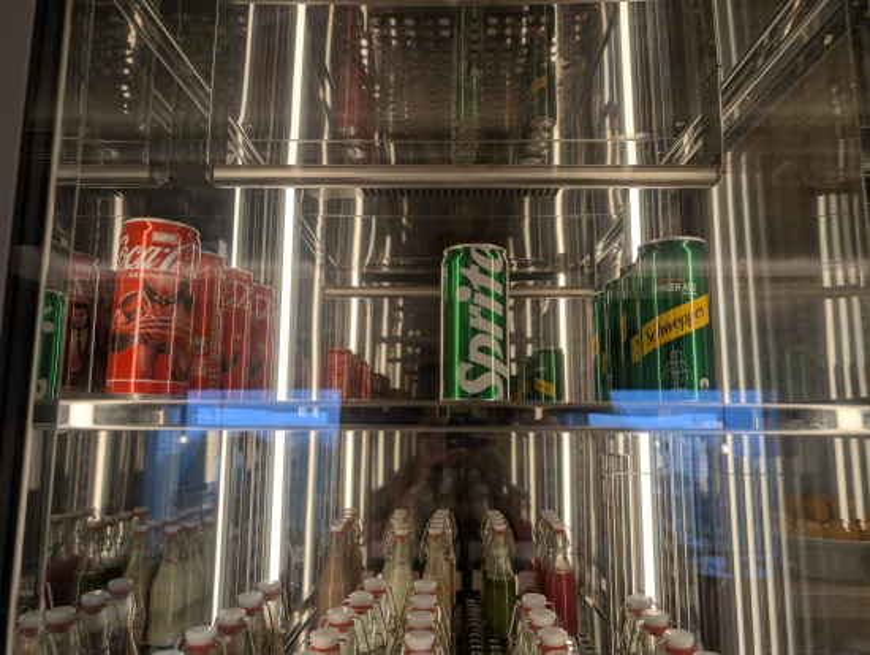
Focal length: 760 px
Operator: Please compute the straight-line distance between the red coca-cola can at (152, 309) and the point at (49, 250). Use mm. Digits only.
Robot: 142
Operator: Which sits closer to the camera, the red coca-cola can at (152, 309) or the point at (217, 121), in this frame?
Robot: red coca-cola can at (152, 309)
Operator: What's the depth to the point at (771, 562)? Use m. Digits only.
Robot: 0.744
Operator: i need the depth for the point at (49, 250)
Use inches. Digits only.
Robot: 19.0
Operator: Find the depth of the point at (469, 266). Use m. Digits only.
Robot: 0.703
